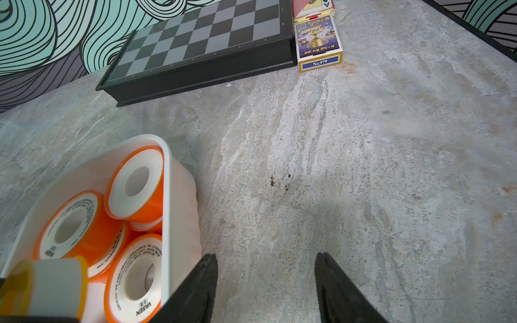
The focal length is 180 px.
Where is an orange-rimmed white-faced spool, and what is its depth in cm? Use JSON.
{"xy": [133, 202], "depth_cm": 16.6}
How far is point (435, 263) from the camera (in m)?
0.14
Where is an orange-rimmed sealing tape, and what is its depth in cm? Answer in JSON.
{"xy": [79, 231], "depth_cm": 16.6}
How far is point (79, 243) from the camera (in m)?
0.16
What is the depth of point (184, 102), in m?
0.31
